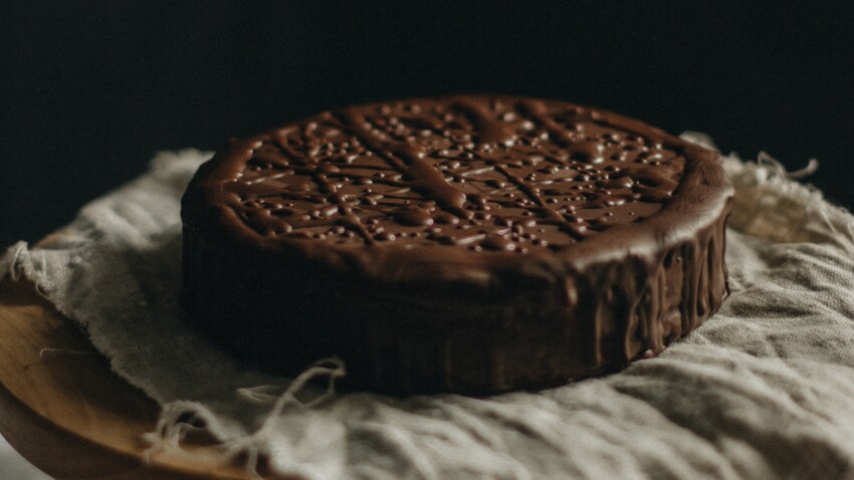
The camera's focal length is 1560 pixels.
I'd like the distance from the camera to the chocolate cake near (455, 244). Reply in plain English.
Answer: The chocolate cake near (455, 244) sits about 0.609 meters away.
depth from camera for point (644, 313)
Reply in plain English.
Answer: Roughly 0.618 meters.
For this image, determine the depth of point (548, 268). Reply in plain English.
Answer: It's roughly 0.592 meters from the lens.
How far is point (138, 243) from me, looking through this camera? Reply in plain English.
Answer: Point (138, 243) sits about 0.726 meters away.
